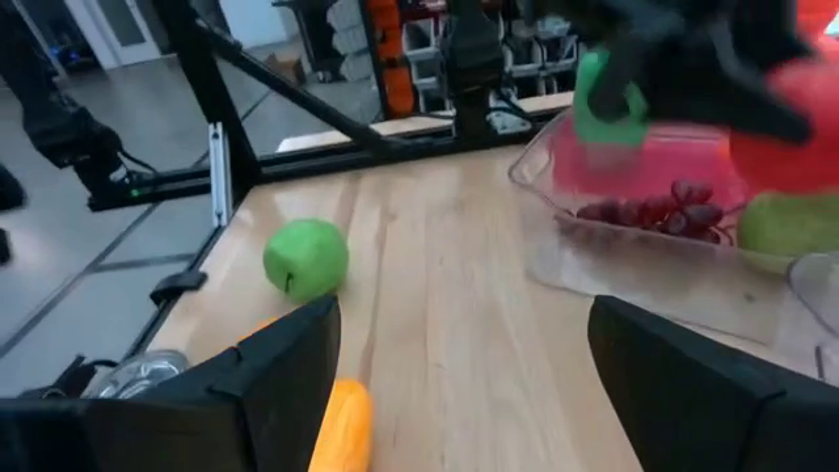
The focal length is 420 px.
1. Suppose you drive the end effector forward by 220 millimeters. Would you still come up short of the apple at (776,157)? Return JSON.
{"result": false}
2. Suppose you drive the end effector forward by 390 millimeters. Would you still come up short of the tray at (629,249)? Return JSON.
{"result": false}
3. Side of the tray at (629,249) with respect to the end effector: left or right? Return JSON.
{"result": "right"}
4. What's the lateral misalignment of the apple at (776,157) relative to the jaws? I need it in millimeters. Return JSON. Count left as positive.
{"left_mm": -192}
